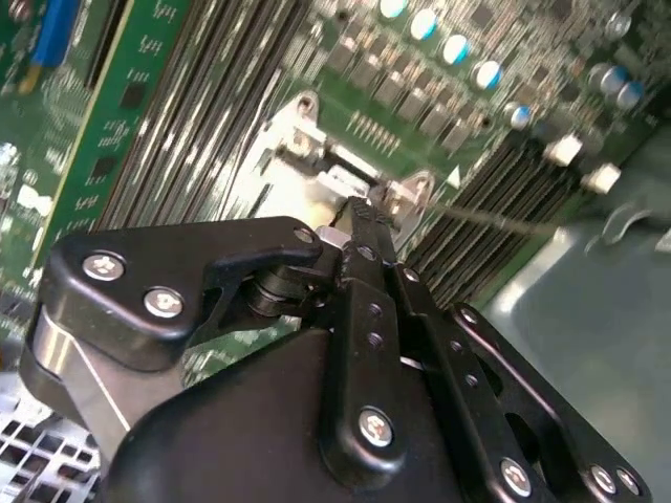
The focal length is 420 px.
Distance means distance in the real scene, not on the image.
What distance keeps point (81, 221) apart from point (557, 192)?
0.19 m

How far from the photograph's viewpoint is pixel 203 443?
5.4cm

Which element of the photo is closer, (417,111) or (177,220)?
(417,111)

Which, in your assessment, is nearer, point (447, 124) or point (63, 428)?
point (447, 124)

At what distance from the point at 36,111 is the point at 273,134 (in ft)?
0.30

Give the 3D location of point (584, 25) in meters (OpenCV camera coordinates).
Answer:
(0.087, -0.078, 0.143)

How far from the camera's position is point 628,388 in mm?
125

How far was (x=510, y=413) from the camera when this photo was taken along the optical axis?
0.10 meters

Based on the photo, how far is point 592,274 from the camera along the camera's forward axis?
0.525 feet

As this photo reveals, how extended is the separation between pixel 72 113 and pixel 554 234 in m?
0.20

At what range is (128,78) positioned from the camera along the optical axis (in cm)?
13.2

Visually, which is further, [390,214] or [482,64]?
[390,214]

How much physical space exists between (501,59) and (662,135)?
0.07 m

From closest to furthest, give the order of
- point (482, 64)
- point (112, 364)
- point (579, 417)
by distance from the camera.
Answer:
point (112, 364), point (579, 417), point (482, 64)

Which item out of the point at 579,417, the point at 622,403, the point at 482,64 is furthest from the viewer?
the point at 482,64

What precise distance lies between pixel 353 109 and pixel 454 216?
0.06 meters

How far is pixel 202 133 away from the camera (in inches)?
6.33

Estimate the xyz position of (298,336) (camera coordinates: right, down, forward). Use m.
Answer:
(-0.007, 0.017, 0.082)

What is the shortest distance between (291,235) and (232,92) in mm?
74

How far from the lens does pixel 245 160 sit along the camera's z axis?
16.6 centimetres

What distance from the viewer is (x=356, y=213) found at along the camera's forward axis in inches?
5.98

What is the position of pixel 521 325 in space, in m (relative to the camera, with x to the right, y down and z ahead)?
(0.080, 0.032, 0.177)

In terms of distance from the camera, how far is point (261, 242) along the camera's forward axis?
0.330 feet
